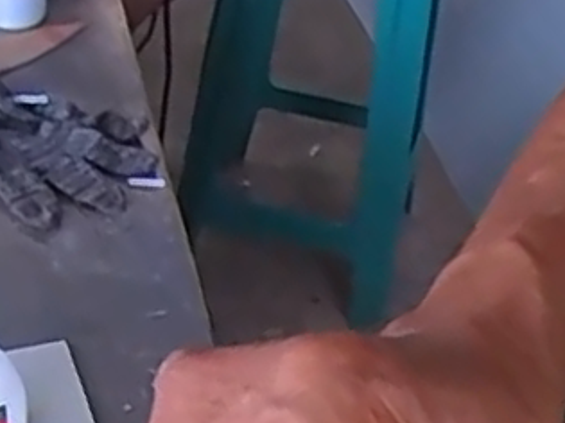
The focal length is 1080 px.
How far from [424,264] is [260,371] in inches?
71.00

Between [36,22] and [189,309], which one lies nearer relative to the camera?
[189,309]

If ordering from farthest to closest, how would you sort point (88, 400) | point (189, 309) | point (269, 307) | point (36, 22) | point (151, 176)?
1. point (269, 307)
2. point (36, 22)
3. point (151, 176)
4. point (189, 309)
5. point (88, 400)

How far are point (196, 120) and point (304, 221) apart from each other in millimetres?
250

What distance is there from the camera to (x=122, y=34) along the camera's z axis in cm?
94.5

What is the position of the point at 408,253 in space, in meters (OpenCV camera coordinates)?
(0.220, 0.075, 1.941)

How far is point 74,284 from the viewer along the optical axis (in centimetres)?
67.3

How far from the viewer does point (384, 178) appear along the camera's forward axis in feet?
5.883

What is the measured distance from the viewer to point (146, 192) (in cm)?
76.2

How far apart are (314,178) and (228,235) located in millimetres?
263

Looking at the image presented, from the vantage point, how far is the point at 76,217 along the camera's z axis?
72.3 centimetres

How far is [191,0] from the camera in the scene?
1.584 metres

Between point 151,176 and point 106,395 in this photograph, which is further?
point 151,176

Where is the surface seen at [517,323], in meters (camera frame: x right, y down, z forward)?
(0.054, 0.026, 0.258)

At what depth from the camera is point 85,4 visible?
3.198 ft

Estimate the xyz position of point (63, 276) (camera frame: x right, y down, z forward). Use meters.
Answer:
(-0.138, 0.041, 0.675)

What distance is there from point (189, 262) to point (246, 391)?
1.718ft

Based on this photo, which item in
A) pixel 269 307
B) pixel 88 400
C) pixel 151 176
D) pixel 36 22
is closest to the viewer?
pixel 88 400

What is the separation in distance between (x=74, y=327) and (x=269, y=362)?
47.6 cm

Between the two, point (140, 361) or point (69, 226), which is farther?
point (69, 226)

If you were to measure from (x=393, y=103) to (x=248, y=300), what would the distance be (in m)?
0.368

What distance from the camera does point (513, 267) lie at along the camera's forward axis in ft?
0.927

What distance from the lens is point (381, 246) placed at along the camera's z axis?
182.1cm
